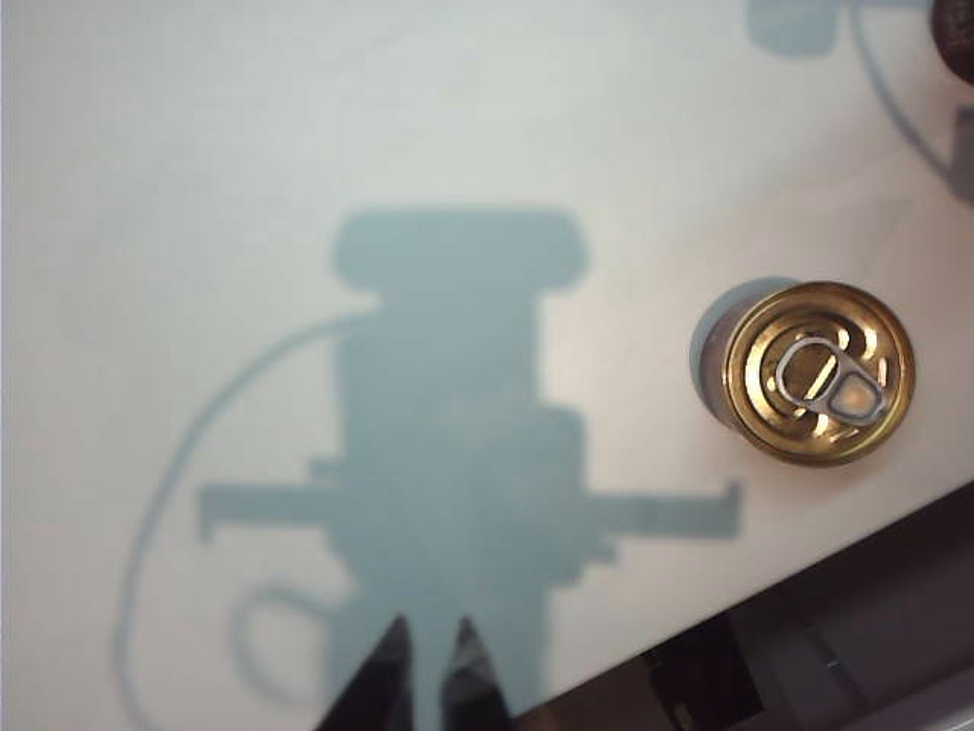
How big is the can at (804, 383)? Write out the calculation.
True span ≈ 5.3 cm
Opposite edges: (802, 463), (807, 283)
Span in the image = √((807 − 802)² + (463 − 283)²) = 180 px
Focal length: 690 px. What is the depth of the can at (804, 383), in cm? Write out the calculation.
Depth = focal length × true span ÷ span in the image = 690 × 5.3 ÷ 180 = 20.3 cm
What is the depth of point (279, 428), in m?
0.256
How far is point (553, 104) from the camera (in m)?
0.240
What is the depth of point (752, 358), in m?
0.207
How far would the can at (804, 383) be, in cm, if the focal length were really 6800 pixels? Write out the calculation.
Depth = focal length × true span ÷ span in the image = 6800 × 5.3 ÷ 180 = 200.2 cm
